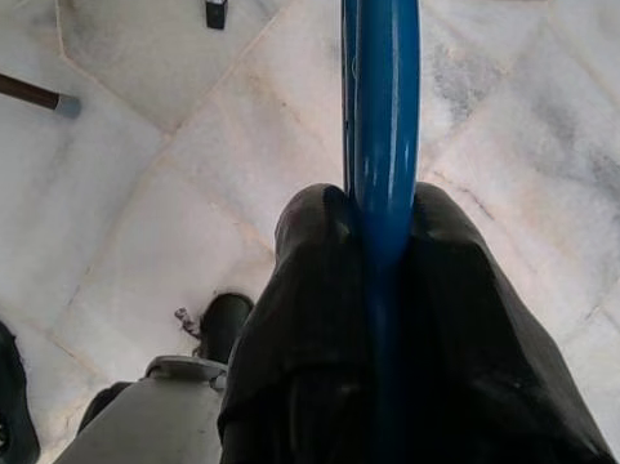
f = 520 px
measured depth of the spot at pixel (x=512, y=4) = 65.6 cm.
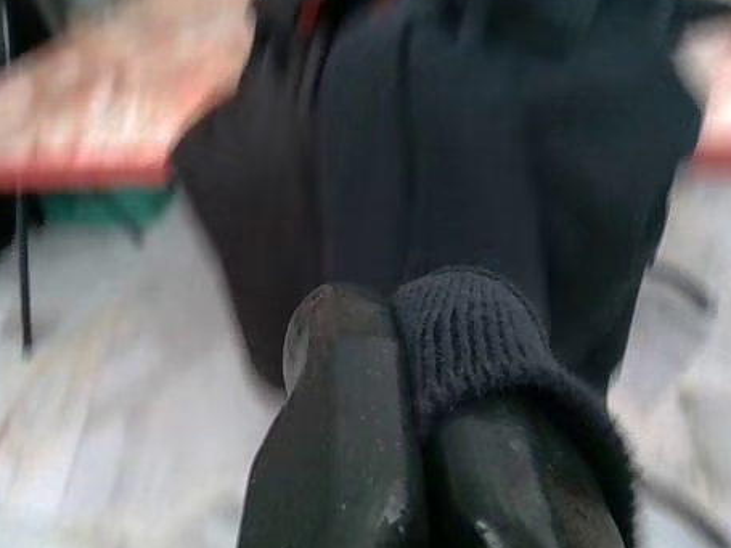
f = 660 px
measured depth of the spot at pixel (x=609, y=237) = 29.2 cm.
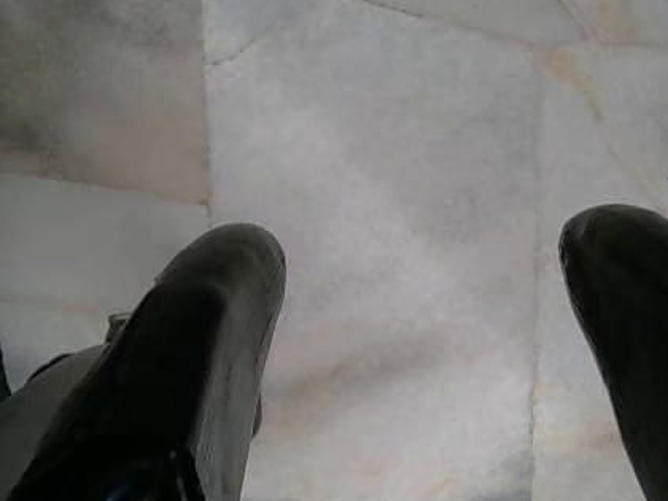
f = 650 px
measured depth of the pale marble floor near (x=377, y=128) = 60.7 cm.
